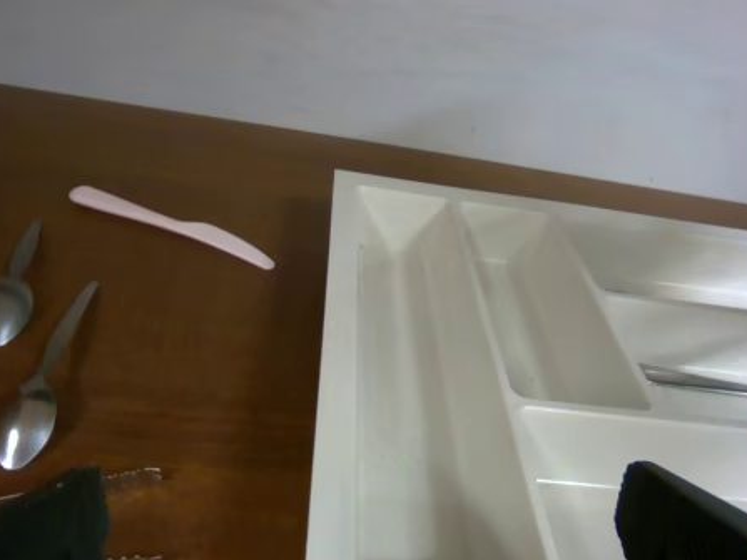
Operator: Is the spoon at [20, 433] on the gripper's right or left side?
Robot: left
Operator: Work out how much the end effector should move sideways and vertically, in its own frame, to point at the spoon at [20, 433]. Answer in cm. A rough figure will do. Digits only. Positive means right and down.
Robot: [-16, 9]
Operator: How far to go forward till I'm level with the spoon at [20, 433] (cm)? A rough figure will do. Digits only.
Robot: 13
